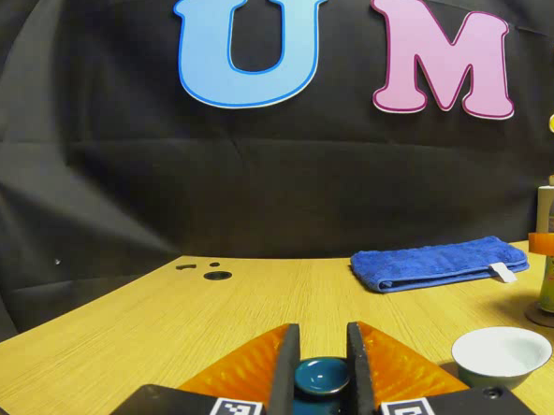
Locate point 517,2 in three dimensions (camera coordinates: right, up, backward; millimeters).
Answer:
(609, 621, -407)

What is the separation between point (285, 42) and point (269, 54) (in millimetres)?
45

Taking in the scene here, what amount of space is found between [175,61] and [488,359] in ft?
2.319

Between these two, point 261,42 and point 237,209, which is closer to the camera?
point 261,42

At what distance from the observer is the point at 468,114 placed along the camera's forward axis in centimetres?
53.6

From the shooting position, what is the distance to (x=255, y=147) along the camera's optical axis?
58.6 centimetres

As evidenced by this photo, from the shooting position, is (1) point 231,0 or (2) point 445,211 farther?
(2) point 445,211

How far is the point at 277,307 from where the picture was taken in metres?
0.404

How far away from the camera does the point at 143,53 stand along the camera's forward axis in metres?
0.519

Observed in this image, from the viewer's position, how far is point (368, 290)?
0.454m

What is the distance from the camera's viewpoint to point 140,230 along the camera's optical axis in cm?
64.4

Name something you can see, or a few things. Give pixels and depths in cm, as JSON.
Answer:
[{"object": "dark teal teacup lid", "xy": [321, 377], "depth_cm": 10.3}, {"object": "wooden table", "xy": [118, 332], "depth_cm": 28.9}]

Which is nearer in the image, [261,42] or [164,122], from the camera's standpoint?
[261,42]

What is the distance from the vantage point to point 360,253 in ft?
1.970

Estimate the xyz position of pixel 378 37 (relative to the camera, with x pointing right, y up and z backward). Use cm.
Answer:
(19.8, 40.0, -50.0)

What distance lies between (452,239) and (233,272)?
514 mm

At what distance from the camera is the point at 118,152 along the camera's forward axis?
0.585 m

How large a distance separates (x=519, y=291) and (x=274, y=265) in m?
0.467
